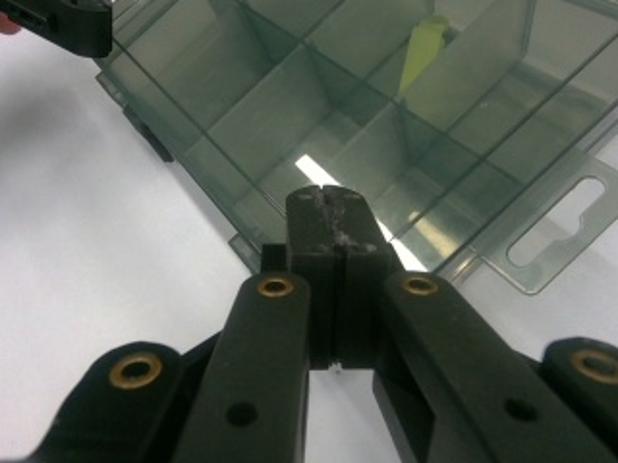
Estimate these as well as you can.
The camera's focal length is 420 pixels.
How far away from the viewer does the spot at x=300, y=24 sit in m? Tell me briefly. Somewhere near 0.210 metres.
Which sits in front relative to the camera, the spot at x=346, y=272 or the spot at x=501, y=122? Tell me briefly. Pretty sure it's the spot at x=346, y=272.
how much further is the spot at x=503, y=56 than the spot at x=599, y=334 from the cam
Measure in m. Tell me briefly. That's about 0.030 metres.
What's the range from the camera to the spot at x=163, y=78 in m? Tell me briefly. Around 0.184 metres.
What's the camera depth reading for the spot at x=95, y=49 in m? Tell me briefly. Maybe 0.169 metres.
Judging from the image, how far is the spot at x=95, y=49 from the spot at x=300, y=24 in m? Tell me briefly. About 0.098 metres, straight-line.
